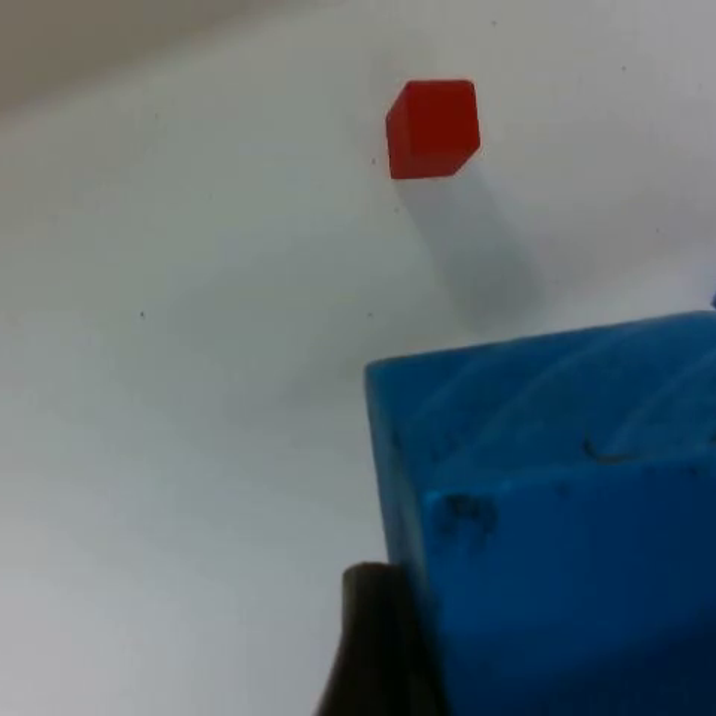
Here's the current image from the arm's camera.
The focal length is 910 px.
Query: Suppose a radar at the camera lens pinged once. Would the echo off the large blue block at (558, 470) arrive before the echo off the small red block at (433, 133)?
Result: Yes.
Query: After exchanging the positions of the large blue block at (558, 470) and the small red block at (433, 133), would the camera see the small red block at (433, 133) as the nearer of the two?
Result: Yes.
